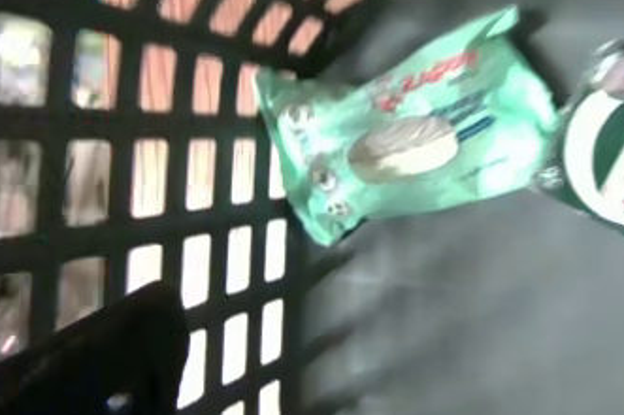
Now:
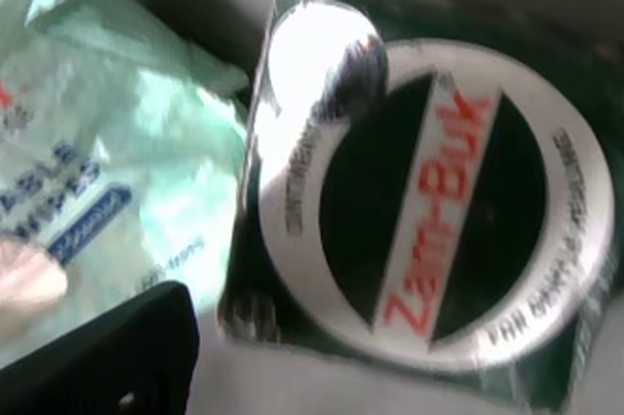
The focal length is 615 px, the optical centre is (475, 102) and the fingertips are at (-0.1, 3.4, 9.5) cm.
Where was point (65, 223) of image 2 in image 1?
[466, 125]
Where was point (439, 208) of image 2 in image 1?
out of view
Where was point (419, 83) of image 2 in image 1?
out of view
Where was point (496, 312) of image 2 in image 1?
out of view
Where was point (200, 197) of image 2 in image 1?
[514, 135]
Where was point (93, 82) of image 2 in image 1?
[497, 69]
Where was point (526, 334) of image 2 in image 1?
out of view
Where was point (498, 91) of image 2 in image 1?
out of view
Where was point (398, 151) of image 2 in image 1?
out of view
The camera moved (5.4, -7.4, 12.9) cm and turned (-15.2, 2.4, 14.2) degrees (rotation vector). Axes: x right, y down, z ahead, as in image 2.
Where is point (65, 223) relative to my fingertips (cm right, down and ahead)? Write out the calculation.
Match in image 1: (466, 125)
Lens distortion: small
With the camera's turn undone = (466, 125) rotated by (15.2, -2.4, -14.2) degrees = (425, -34)
Disparity in x = 425 - 65 = 360 px
Pixels from centre = 425 - 475 = -50 px
Depth = (focal length * move right - pixels from centre * move ahead) / disparity = (615 * 5.4 - (-50) * 12.9) / 360 = (3321 - (-645)) / 360 = 3966 / 360 = 11.0 cm
Right of the camera = (x - centre x) * depth / focal length = (65 - 475) * 11.0 / 615 = -7.3 cm
Down from the camera = (y - centre y) * depth / focal length = (223 - 102) * 11.0 / 615 = 2.2 cm
Offset = (right, down, depth) - fingertips = (-7.3, 2.2, 11.0) - (-0.1, 3.4, 9.5) = (-7.2, -1.2, 1.5) cm
Would closing now pinch that exact spot? no
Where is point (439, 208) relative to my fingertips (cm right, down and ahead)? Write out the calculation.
Match in image 1: out of view, so can't triangulate
Depth by eye ~ 9.6 cm
Right of the camera = (x - centre x) * depth / focal length = (439 - 475) * 9.6 / 615 = -0.6 cm
Down from the camera = (y - centre y) * depth / focal length = (208 - 102) * 9.6 / 615 = 1.7 cm
Offset = (right, down, depth) - fingertips = (-0.6, 1.7, 9.6) - (-0.1, 3.4, 9.5) = (-0.5, -1.7, 0.1) cm
Would closing now pinch that exact spot? maybe
